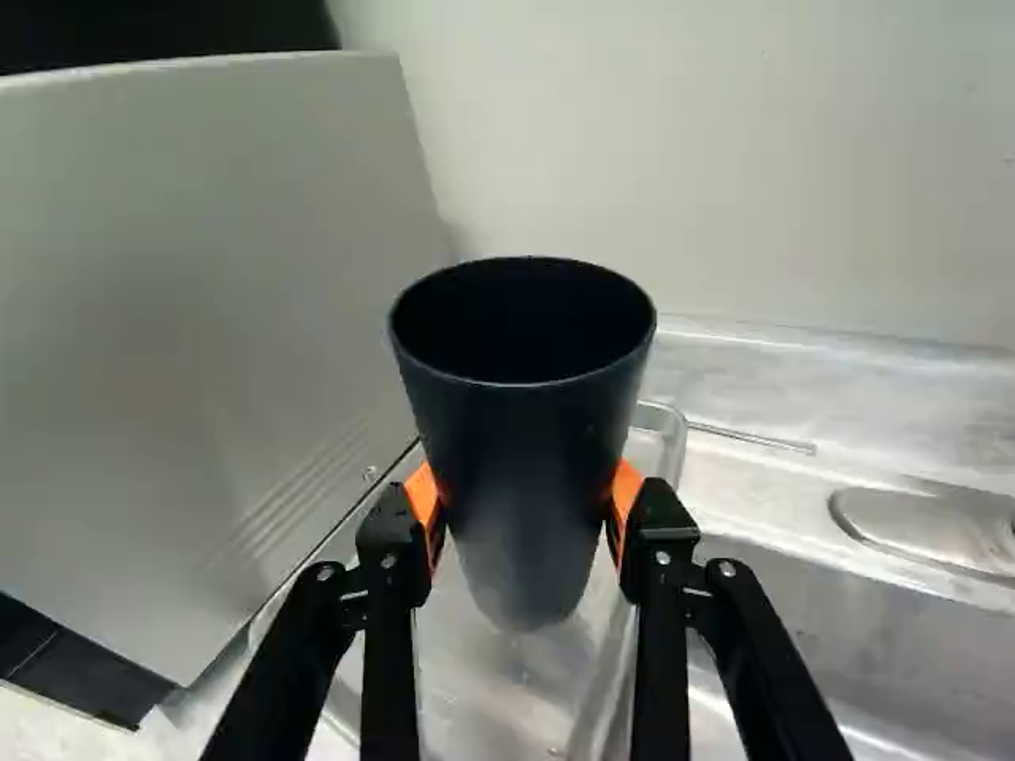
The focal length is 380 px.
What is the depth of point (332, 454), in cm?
29.3
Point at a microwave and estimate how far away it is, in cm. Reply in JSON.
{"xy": [205, 303], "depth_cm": 20.2}
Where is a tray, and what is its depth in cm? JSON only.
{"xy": [476, 682], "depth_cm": 23.4}
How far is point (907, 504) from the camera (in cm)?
28.3
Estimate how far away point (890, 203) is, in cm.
25.7
